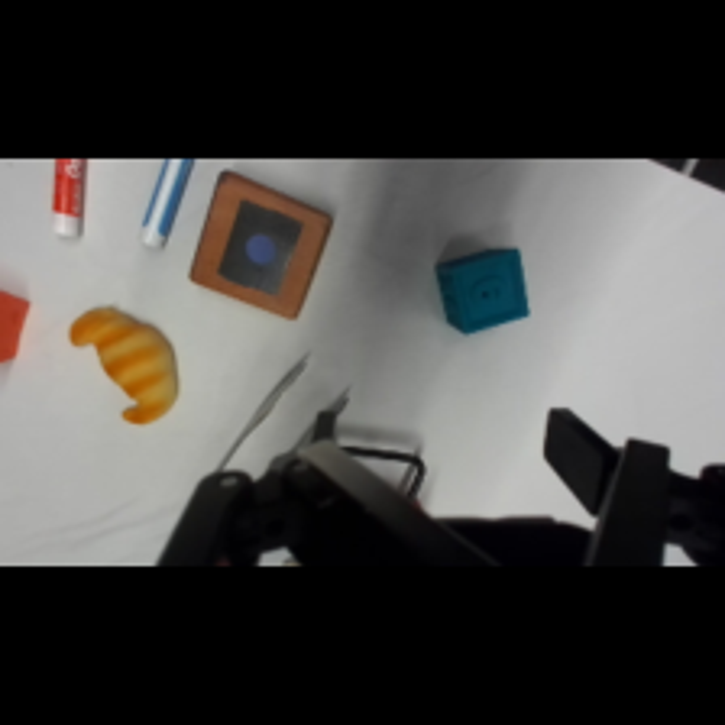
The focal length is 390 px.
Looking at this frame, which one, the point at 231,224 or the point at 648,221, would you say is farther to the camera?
the point at 648,221

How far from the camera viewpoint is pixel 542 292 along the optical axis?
1.221 feet

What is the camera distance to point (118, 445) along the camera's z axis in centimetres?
38.0

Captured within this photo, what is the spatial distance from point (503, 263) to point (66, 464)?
1.457ft

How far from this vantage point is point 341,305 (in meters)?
0.361

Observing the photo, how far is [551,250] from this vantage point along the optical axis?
36.2 cm

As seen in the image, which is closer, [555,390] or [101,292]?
[101,292]

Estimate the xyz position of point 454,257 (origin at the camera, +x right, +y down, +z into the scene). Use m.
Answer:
(0.083, -0.100, 0.357)

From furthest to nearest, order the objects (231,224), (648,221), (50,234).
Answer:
(648,221)
(50,234)
(231,224)

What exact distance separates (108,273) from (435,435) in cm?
33.7

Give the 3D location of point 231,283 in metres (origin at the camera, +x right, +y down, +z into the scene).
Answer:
(-0.106, -0.067, 0.313)

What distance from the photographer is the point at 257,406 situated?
381 millimetres

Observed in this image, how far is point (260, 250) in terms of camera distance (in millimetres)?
307

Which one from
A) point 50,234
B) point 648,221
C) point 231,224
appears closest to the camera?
point 231,224

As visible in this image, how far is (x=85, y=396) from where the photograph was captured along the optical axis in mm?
365

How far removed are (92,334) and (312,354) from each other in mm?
189

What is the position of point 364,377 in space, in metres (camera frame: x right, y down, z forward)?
(0.000, 0.010, 0.381)

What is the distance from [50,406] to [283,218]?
0.927ft

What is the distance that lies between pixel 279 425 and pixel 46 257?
0.245 m

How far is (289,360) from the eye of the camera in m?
0.371

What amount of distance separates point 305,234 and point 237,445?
212mm

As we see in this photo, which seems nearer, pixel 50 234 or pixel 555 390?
pixel 50 234

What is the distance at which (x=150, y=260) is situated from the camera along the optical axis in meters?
0.337
